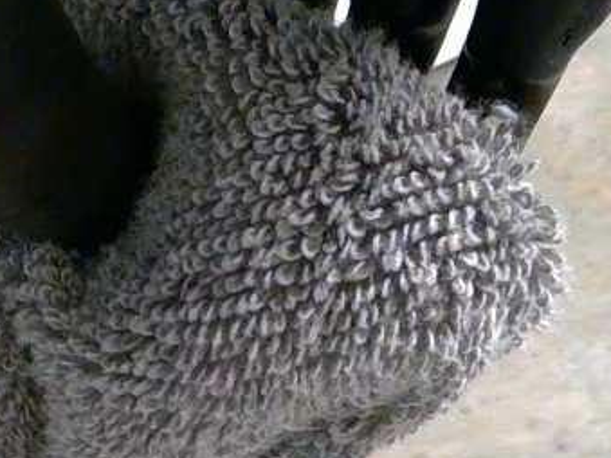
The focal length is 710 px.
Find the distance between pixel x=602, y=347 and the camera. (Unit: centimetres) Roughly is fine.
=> Roughly 72 centimetres from the viewpoint.
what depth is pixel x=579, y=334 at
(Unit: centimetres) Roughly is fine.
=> I'd say 74 centimetres.
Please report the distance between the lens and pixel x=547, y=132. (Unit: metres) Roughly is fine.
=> Around 0.89 metres.
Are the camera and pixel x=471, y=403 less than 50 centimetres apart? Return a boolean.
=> False
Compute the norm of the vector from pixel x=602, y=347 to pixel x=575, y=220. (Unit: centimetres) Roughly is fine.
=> Roughly 15 centimetres in a straight line.
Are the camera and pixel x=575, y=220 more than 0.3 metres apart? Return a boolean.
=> True
